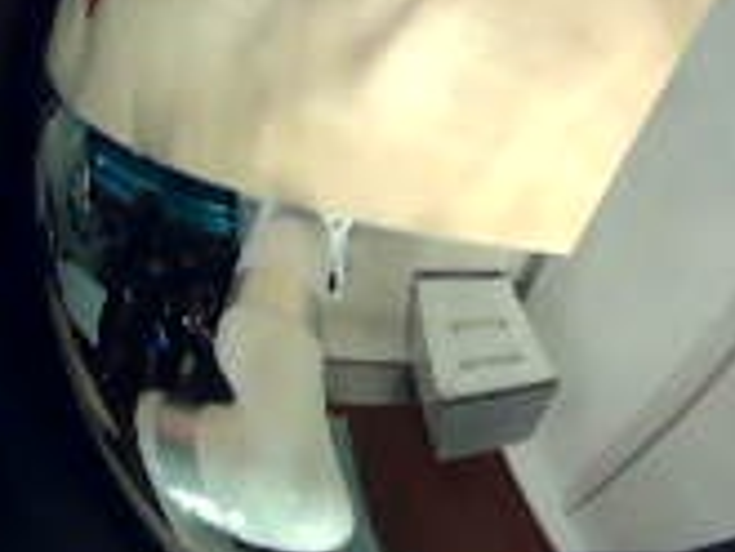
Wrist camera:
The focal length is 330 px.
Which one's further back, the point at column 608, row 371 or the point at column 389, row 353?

The point at column 389, row 353.

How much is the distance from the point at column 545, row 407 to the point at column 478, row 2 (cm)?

122.8 cm.

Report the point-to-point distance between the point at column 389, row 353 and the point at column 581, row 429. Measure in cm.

94.0 cm.

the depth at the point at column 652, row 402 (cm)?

68.2 cm.

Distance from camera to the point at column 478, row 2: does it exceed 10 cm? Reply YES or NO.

YES.

